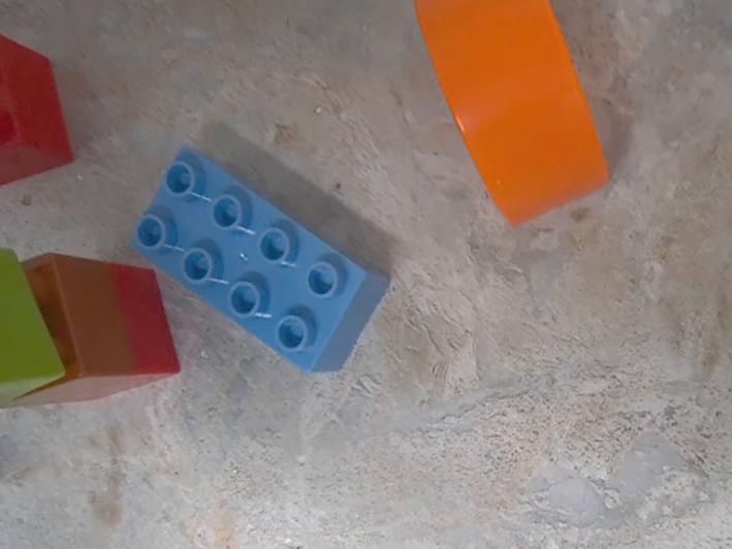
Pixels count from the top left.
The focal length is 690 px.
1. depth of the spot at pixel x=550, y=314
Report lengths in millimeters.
200 millimeters
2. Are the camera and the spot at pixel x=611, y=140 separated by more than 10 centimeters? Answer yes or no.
yes
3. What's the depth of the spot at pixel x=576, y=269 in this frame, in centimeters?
19.8 centimeters
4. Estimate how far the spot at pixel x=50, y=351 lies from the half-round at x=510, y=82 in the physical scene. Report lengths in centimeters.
13.7 centimeters
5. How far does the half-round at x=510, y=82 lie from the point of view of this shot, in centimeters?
17.2 centimeters
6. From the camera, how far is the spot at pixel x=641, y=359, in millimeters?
189 millimeters
